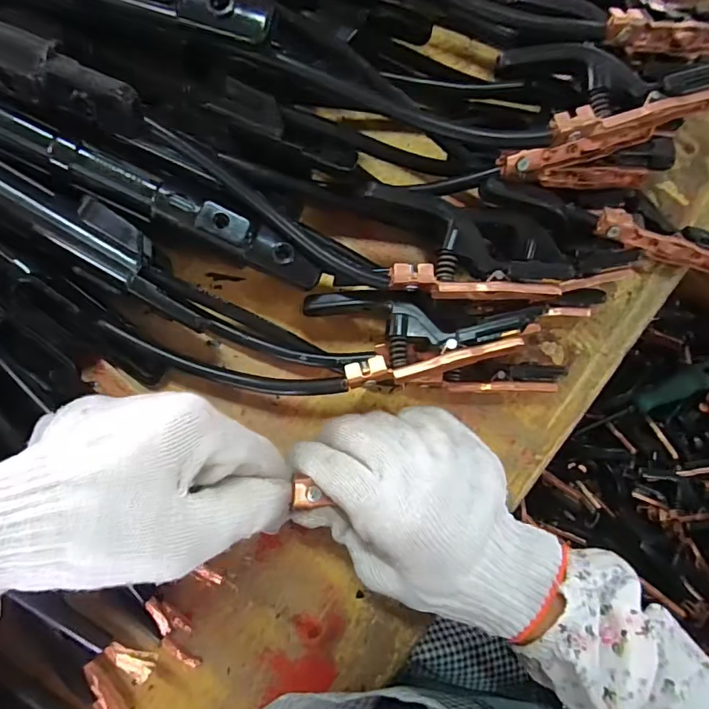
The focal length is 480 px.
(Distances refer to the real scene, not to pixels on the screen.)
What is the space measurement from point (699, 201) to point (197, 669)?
44.4cm

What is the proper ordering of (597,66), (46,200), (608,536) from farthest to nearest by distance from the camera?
1. (608,536)
2. (597,66)
3. (46,200)

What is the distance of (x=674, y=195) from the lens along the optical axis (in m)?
0.34

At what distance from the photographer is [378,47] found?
1.016 ft

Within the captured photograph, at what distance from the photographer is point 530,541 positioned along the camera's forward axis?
0.807ft

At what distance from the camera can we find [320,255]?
0.848 feet

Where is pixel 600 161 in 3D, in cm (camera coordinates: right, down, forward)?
(14.7, -11.5, 29.7)

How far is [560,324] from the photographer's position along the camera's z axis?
31.6cm

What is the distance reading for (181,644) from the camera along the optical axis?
0.26 meters

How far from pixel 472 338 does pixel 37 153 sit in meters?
0.23

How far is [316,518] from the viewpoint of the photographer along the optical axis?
0.24 meters

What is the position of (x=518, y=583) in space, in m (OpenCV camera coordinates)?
(0.081, 0.114, 0.233)

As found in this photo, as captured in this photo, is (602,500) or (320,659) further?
(602,500)

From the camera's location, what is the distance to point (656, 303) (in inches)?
13.05

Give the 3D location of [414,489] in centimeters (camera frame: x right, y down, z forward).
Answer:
(2.7, 6.0, 21.2)

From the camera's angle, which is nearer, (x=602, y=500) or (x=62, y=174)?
(x=62, y=174)

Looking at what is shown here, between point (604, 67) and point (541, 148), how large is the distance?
48 mm

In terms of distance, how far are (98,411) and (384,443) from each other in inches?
4.93

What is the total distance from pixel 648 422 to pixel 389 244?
394mm

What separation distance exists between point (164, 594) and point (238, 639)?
0.05 m

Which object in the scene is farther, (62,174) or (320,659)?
(320,659)

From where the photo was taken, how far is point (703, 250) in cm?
31.5

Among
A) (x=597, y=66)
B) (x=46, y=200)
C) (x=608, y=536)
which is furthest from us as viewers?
(x=608, y=536)
